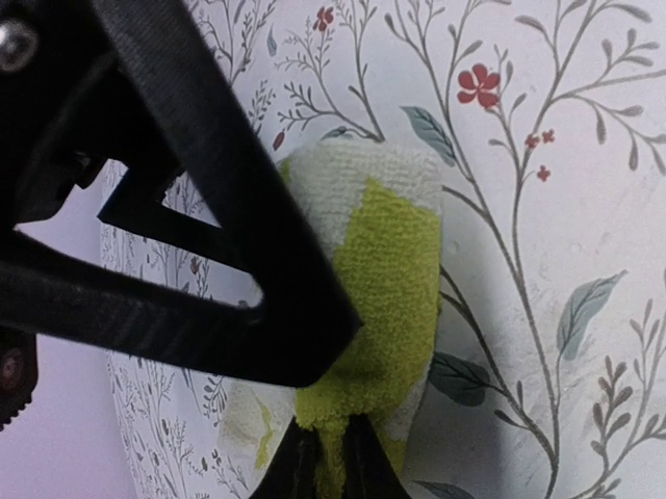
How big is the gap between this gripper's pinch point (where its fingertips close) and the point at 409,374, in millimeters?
27

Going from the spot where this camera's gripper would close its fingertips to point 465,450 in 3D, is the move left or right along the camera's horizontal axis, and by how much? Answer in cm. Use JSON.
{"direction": "right", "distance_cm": 4.2}

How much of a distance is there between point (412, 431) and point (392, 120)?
0.349 ft

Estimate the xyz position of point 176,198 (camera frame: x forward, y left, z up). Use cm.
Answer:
(23.9, 11.1, 3.4)

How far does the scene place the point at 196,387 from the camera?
21.2 centimetres

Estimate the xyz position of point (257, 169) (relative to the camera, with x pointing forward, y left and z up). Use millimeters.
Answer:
(43, 9, 9)

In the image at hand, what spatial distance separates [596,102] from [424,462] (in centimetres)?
12.1

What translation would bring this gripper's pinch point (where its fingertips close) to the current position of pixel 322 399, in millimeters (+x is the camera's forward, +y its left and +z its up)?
(-11, 2, 13)

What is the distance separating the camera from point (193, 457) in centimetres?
22.2

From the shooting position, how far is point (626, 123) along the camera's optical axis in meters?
0.065

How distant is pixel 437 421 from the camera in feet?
0.327

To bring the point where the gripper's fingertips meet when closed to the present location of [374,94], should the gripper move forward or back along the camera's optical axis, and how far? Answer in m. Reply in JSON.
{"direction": "forward", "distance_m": 0.028}

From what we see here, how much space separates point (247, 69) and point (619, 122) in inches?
7.20

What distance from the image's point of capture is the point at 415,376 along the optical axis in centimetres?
9.8

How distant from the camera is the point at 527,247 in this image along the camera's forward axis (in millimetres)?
85

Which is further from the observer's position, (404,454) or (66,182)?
(404,454)

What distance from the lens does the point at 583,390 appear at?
7.1 centimetres

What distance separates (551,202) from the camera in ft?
0.265

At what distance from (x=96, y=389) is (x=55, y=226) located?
248 millimetres

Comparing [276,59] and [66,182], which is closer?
[66,182]

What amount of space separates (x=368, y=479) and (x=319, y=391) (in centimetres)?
2.8

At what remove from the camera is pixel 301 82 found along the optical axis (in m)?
0.150

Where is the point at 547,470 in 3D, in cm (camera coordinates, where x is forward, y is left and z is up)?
(7.4, -6.2, -6.4)

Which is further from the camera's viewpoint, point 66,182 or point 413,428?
point 413,428

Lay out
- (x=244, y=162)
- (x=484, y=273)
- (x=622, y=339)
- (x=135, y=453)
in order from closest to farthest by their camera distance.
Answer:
(x=244, y=162) → (x=622, y=339) → (x=484, y=273) → (x=135, y=453)

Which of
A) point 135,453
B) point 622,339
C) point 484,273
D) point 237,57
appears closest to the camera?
point 622,339
